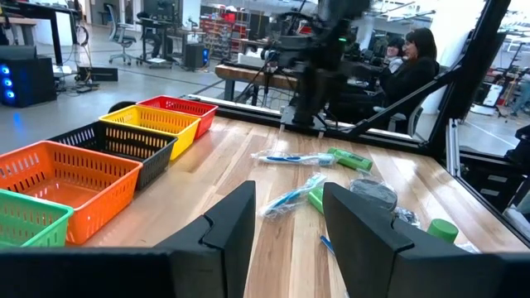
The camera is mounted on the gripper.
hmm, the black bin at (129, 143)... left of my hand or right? Left
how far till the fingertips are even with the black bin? About 348 mm
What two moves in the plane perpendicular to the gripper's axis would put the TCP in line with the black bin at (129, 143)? Left by 252 mm; down by 91 mm
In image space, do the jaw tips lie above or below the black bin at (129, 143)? Below
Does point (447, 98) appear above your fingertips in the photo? Yes
